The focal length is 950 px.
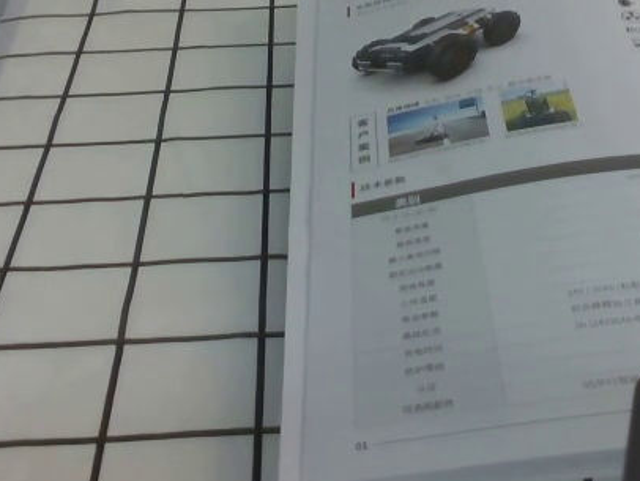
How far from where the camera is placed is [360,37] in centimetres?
44.2

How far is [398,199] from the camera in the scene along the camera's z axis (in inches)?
13.82

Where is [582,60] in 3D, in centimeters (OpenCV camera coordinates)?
(10.5, -7.2, 38.0)

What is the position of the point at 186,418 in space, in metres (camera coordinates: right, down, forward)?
(-0.045, 0.061, 0.327)

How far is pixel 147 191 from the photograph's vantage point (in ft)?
1.372

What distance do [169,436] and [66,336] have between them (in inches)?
2.47

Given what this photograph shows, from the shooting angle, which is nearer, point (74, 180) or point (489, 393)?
point (489, 393)

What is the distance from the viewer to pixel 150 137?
1.468ft

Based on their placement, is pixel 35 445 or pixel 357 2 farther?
pixel 357 2

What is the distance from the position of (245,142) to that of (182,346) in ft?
0.407

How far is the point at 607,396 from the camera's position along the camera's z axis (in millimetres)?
273

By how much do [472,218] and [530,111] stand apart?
0.060 meters

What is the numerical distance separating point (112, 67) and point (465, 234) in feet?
0.801

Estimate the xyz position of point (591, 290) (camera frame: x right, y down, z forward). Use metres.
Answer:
(0.085, 0.016, 0.299)

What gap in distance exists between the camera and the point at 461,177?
347mm

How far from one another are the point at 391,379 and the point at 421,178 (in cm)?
8.6

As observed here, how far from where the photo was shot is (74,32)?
0.518 meters

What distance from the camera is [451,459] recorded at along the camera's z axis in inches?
11.06

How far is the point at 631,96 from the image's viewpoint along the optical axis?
14.15 inches

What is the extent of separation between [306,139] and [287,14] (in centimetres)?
14.7
